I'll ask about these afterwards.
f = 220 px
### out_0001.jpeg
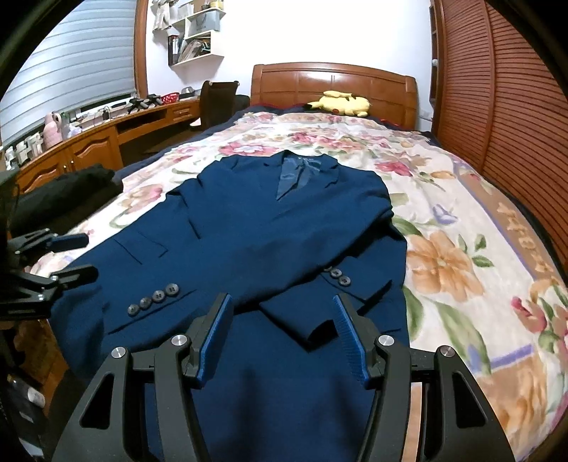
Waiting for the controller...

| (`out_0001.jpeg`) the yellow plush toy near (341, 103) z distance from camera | 48 inches |
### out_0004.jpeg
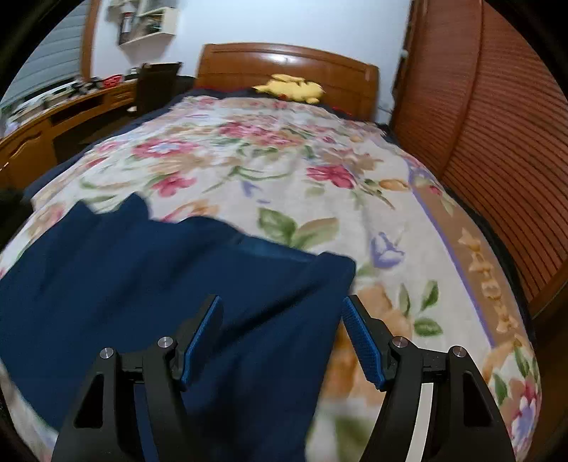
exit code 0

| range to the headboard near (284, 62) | 51 inches |
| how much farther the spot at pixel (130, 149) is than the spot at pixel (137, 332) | 11 inches |
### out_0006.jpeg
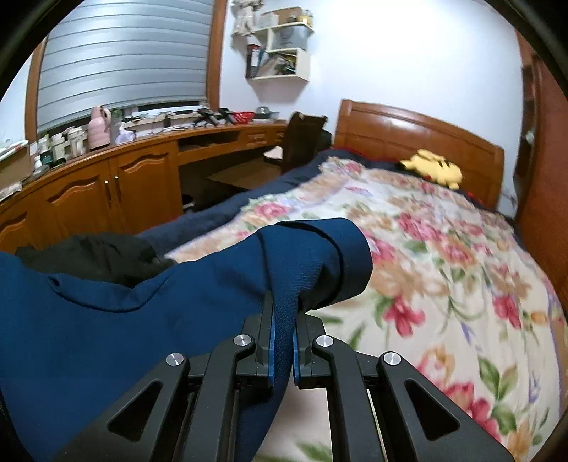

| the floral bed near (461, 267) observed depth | 18 inches |
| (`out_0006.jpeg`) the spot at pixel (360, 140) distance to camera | 56 inches |
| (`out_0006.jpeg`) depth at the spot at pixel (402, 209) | 30 inches |
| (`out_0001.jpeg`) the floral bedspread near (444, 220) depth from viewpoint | 12 inches |
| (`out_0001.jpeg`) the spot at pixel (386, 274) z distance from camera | 8 inches |
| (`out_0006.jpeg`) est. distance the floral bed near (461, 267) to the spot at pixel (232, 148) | 48 inches |
